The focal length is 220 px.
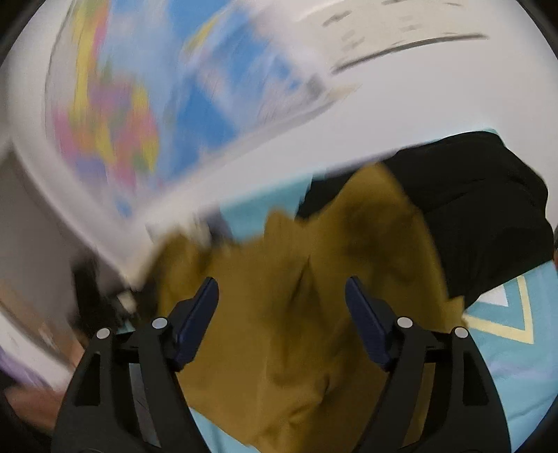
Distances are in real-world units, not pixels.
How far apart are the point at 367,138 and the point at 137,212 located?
0.66 metres

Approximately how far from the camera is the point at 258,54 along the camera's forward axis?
0.21 m

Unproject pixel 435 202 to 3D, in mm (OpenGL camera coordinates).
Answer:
(167, 23, -188)

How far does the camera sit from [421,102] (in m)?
0.20

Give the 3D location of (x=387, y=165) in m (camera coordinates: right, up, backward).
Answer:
(0.144, 0.079, -0.258)

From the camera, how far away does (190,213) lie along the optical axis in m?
0.51

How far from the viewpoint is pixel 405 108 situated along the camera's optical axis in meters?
0.21

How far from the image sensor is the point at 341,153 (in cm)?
29.5

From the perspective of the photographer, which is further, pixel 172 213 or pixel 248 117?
pixel 172 213

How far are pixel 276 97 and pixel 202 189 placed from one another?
0.26m

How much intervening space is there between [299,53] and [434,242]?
258 mm

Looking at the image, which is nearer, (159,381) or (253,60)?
(159,381)

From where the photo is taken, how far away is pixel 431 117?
206 millimetres

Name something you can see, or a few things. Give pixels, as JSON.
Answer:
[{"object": "black garment", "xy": [481, 215]}]

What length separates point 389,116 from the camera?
0.755ft

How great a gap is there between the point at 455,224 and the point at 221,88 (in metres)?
0.33

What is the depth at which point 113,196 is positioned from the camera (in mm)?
544

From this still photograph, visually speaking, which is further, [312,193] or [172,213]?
[172,213]
